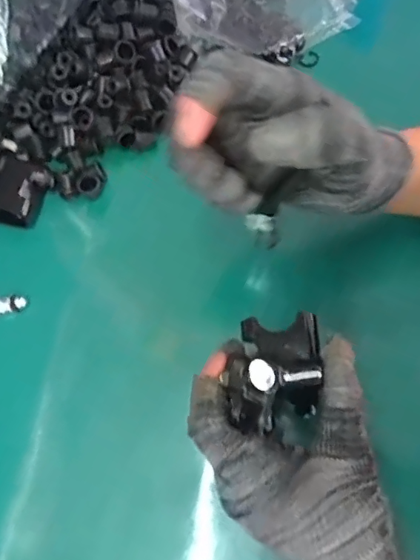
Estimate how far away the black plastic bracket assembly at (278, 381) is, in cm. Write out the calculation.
Edges: (253, 317), (253, 434)
True size ~ 6.3 cm
Size in the image = 434 - 317 = 117 px
Focal length ~ 490 px
Distance = focal length * true size / size in the image = 490 * 6.3 / 117 = 26.4 cm
